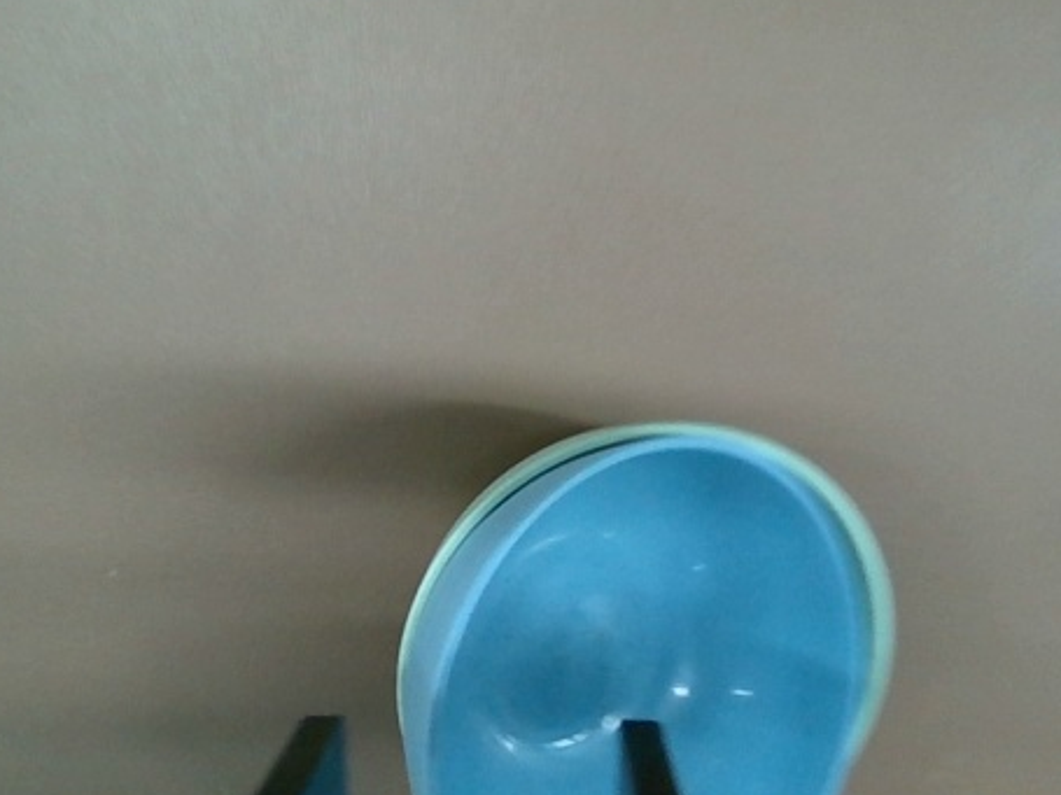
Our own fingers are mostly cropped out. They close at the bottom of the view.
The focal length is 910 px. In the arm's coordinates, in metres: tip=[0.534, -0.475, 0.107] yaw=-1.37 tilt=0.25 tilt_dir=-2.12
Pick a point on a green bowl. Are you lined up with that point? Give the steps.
Green bowl: at (870, 558)
Going straight down, the gripper lands at: (432, 537)
Offset right in the image ≈ 0.119 m
Offset up in the image ≈ 0.001 m
Image right, in the arm's axes = (cos(yaw), sin(yaw)) = (cos(-1.37), sin(-1.37)) = (0.199, -0.980)
Image up, in the arm's axes = (-sin(yaw), cos(yaw)) = (0.980, 0.199)
Move = offset right × image right + offset up × image up = 0.119 × (0.199, -0.980) + 0.001 × (0.980, 0.199) = (0.025, -0.116) m
New position = tip + move = (0.534, -0.475) + (0.025, -0.116) = (0.559, -0.591) m
Distance to move = √(0.025² + (-0.116)²) = 0.119 m
Lined up (within 0.02 m)? 0.119 ≥ 0.02, so no
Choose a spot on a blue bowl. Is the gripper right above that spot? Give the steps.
Blue bowl: at (654, 674)
Going straight down, the gripper lands at: (432, 537)
Offset right in the image ≈ 0.062 m
Offset up in the image ≈ -0.039 m
Image right, in the arm's axes = (cos(yaw), sin(yaw)) = (cos(-1.37), sin(-1.37)) = (0.199, -0.980)
Image up, in the arm's axes = (-sin(yaw), cos(yaw)) = (0.980, 0.199)
Move = offset right × image right + offset up × image up = 0.062 × (0.199, -0.980) + (-0.039) × (0.980, 0.199) = (-0.026, -0.069) m
New position = tip + move = (0.534, -0.475) + (-0.026, -0.069) = (0.508, -0.544) m
Distance to move = √((-0.026)² + (-0.069)²) = 0.074 m
Lined up (within 0.02 m)? 0.074 ≥ 0.02, so no
